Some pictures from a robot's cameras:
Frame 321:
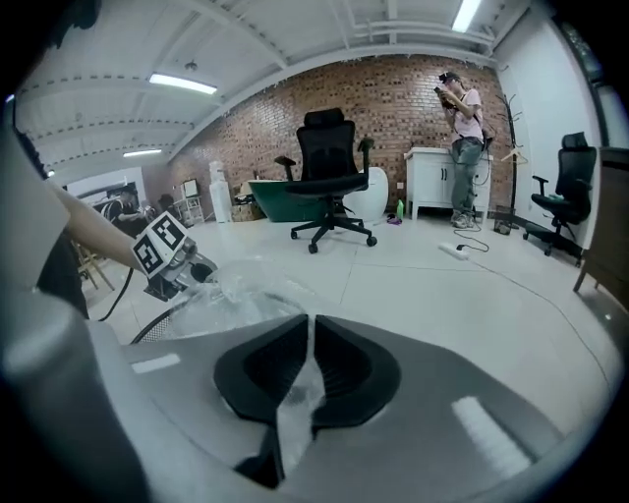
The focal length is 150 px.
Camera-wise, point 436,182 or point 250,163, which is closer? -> point 436,182
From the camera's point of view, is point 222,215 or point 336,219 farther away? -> point 222,215
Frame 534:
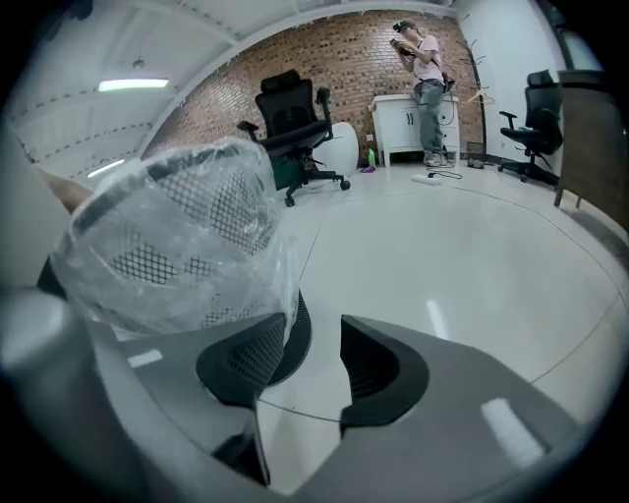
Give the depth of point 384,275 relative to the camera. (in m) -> 0.30
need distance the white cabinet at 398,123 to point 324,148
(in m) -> 0.89
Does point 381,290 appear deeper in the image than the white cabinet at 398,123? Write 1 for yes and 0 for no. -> 0
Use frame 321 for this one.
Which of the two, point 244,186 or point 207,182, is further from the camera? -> point 207,182
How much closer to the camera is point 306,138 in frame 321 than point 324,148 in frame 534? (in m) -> 0.24
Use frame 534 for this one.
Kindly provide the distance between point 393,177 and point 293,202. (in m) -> 0.80
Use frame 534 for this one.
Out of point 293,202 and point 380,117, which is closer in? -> point 293,202
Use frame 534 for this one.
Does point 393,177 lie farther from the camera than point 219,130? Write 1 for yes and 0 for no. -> 0
